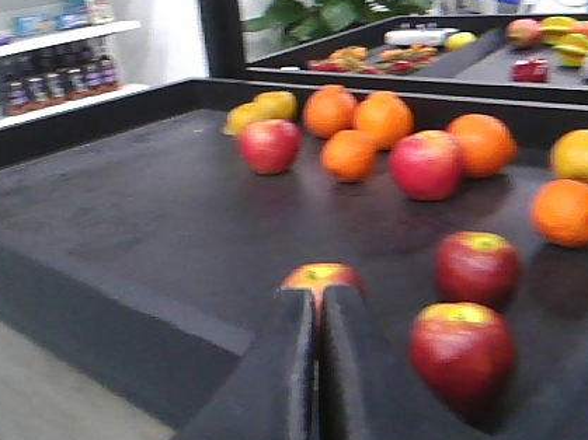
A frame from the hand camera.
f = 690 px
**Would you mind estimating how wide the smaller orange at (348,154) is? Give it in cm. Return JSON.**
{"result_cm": 8}

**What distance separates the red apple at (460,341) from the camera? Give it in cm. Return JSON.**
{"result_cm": 48}

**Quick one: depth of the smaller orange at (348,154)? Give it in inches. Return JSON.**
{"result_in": 39}

